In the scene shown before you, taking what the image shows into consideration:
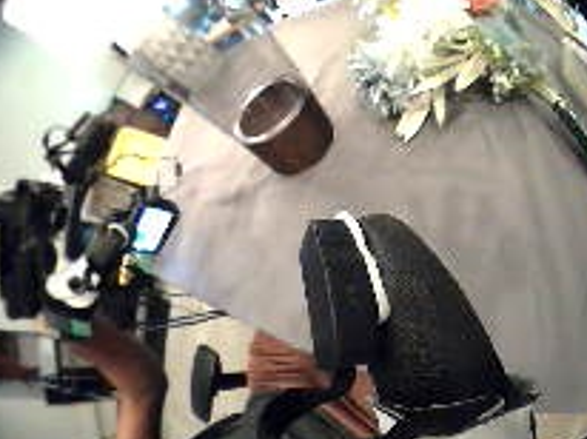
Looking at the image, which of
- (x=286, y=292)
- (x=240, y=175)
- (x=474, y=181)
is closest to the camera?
(x=474, y=181)

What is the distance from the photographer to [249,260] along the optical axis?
36.8cm

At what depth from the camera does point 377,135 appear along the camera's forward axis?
1.013 feet

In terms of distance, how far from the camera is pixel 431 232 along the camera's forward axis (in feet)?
0.782

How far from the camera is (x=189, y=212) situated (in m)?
0.510

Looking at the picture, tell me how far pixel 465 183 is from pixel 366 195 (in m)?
0.130

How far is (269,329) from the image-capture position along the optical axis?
12.20 inches

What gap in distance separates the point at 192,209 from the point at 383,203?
0.426 meters

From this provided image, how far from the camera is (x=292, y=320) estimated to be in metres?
0.296

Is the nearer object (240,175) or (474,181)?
(474,181)

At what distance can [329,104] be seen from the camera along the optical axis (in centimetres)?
36.9

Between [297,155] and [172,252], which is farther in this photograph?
[172,252]

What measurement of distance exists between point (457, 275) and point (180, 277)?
52.6 cm

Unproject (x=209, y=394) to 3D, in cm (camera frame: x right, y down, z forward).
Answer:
(-26.7, 54.2, 52.1)

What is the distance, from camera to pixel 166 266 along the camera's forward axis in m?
0.515

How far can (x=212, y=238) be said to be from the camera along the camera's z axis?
438 millimetres

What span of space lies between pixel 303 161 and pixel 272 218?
0.104 metres

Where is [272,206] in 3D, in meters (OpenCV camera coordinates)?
(-0.036, -0.023, 0.374)

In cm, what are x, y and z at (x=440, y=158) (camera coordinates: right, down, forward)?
(18.8, -8.6, 25.5)

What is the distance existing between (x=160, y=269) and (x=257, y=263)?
0.351 metres

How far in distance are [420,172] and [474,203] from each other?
0.256 feet

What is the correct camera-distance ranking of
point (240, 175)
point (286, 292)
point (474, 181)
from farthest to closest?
point (240, 175) → point (286, 292) → point (474, 181)

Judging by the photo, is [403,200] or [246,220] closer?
[403,200]
